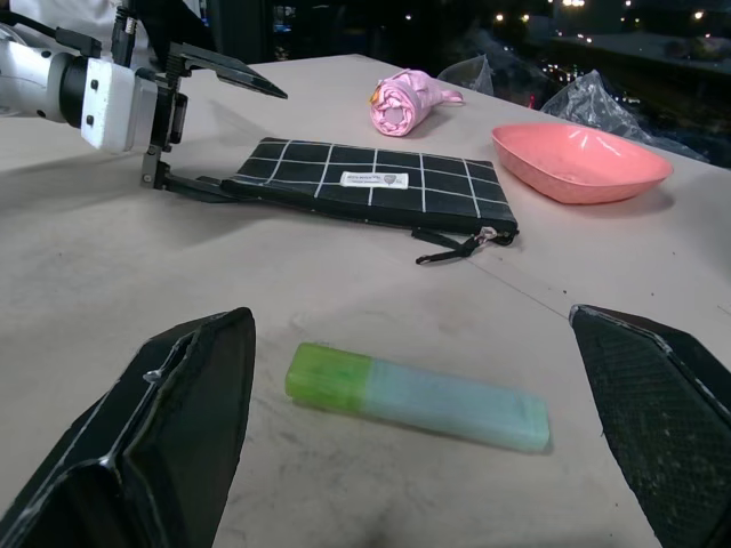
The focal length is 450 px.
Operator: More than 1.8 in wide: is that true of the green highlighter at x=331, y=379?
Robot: no
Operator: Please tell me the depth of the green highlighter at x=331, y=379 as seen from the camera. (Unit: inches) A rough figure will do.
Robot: Depth: 8 in.
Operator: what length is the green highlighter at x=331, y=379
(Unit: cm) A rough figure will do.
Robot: It's about 11 cm long.
